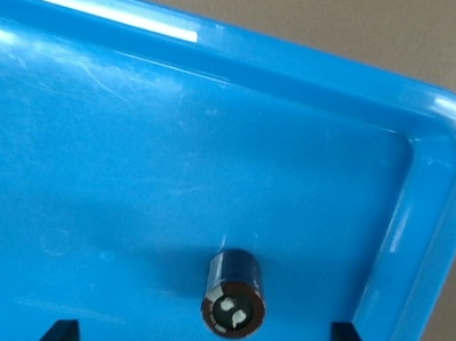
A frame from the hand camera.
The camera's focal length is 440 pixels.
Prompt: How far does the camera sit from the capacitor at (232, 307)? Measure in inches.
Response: It's about 8.0 in away.

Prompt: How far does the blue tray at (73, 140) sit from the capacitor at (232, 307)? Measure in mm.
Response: Straight line: 118 mm.

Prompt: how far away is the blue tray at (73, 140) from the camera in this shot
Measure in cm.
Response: About 23.0 cm from the camera.

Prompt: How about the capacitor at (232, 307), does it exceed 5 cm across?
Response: Nope.

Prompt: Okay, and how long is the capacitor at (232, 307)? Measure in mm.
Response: Approximately 47 mm.

